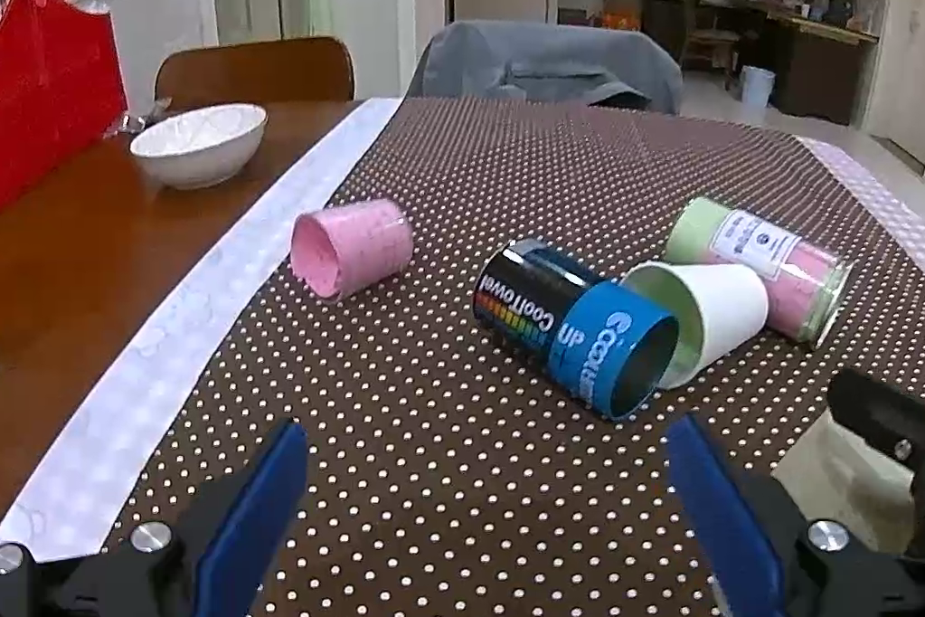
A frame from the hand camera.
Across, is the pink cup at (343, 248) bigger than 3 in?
no

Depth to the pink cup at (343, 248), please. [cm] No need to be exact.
It's about 36 cm away.

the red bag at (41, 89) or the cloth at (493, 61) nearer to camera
Pretty sure it's the red bag.

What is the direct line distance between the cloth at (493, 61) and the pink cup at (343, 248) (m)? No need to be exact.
That's roughly 0.75 m.

